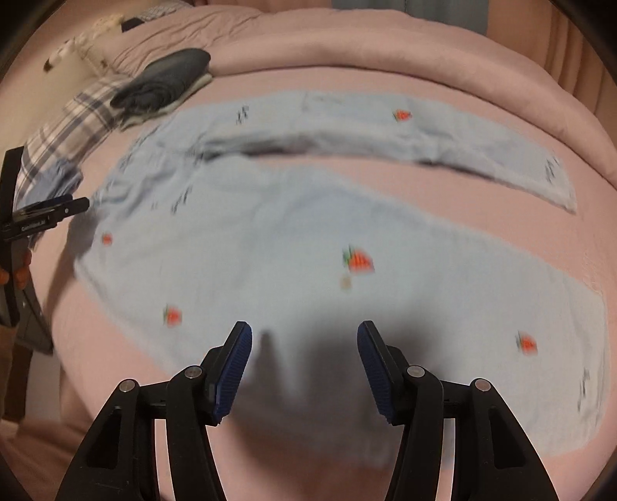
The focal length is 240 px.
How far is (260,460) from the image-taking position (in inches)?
3.91

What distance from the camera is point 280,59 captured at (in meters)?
0.404

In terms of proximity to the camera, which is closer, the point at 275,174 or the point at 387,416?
the point at 387,416

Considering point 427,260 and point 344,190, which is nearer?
point 427,260

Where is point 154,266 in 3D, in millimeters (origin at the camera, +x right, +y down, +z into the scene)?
(-137, 13, 182)

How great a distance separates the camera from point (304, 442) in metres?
0.104

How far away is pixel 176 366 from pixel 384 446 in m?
0.142

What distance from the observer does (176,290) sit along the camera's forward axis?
6.47 inches

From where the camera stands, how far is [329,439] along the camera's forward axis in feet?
0.338

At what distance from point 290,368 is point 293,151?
199 millimetres

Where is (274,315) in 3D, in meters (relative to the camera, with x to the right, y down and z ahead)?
(-0.021, 0.040, 0.144)

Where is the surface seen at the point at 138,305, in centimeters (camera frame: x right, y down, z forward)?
(-14.4, 4.5, 16.2)

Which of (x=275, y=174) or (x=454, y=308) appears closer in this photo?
(x=454, y=308)

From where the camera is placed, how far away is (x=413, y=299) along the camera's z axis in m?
0.139

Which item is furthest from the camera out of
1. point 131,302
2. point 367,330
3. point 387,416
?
point 131,302

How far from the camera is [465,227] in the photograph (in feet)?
0.541

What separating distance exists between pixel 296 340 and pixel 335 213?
9.7 cm

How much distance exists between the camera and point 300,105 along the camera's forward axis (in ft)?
0.825

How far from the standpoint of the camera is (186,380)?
0.216 ft

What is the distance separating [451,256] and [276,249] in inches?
5.01

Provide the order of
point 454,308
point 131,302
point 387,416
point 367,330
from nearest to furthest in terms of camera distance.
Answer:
point 387,416 → point 367,330 → point 454,308 → point 131,302

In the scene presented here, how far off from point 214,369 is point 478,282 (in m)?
0.170

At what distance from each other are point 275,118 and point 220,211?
12.9cm
